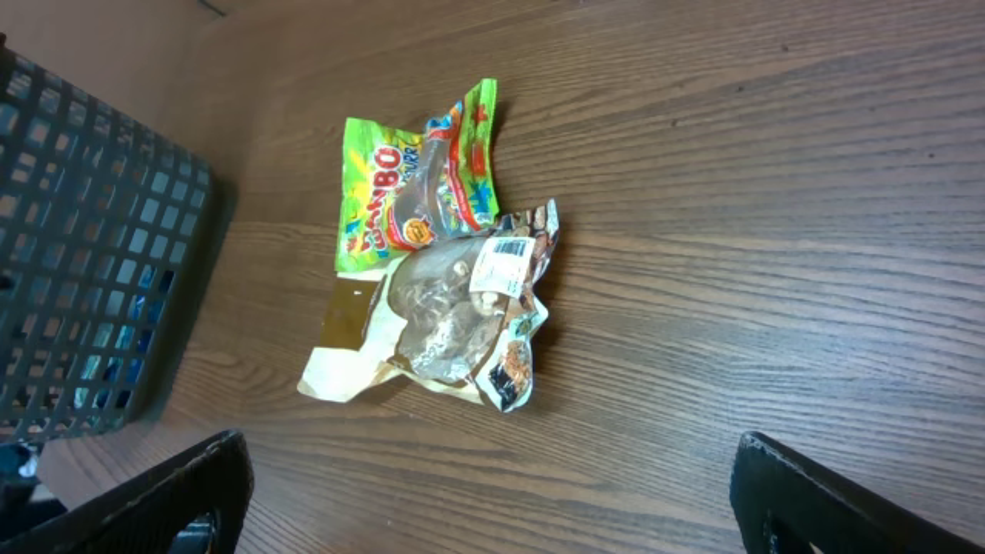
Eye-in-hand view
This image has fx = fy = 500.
what's the forward distance to the white barcode label at pixel [500, 268] from the fingertips along the gripper's axis
Answer in cm. Leave out the unit.
Answer: 25.3
How far do the fingertips need to slide left or right to match up with the white barcode label at pixel [500, 268]? Answer in cm. Leave out the unit. Count right as positive.
Answer: 0.8
